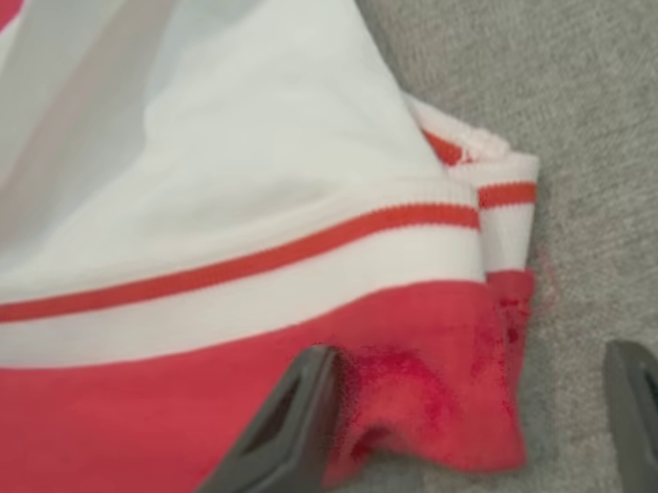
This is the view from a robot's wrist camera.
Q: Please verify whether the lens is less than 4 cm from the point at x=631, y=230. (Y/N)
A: N.
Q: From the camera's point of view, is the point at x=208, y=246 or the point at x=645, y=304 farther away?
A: point at x=208, y=246
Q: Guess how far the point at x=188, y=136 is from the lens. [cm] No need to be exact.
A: 14
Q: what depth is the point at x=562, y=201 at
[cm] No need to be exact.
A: 11
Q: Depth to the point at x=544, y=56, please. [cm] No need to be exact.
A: 12
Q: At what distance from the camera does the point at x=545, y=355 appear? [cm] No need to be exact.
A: 10
